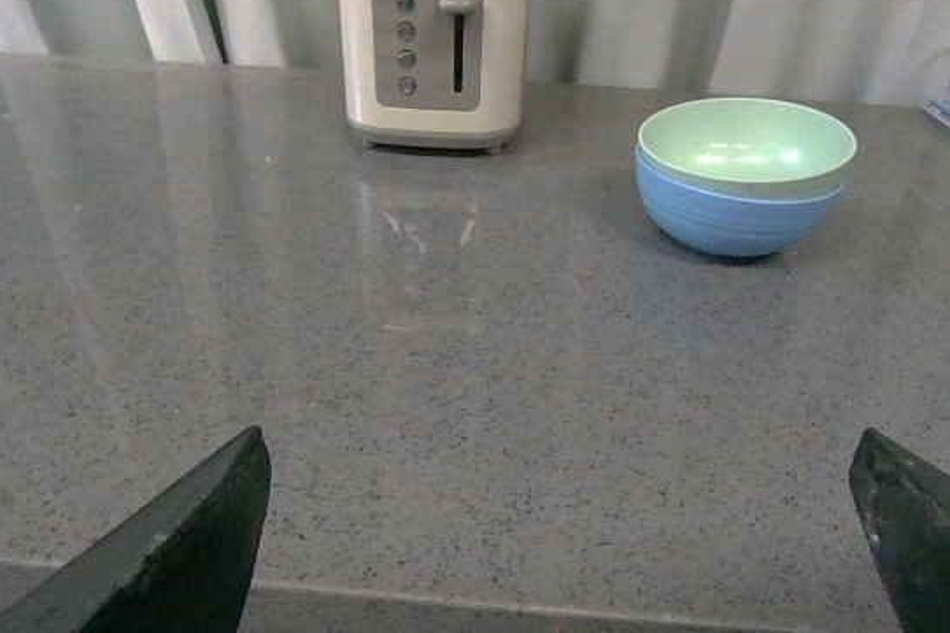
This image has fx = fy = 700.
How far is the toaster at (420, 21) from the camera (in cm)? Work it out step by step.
Real size ≈ 14.1 cm
Edges: (340, 18), (524, 26)
Size in the image = √((524 - 340)² + (26 - 18)²) = 184 px
Distance = focal length · real size / size in the image = 700 · 14.1 / 184 = 53.6 cm
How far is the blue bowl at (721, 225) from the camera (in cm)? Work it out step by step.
Real size ≈ 10.8 cm
Edges: (641, 198), (817, 224)
Size in the image = √((817 - 641)² + (224 - 198)²) = 178 px
Distance = focal length · real size / size in the image = 700 · 10.8 / 178 = 42.5 cm
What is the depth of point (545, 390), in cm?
33.9
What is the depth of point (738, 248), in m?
0.429
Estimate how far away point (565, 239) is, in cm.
47.6
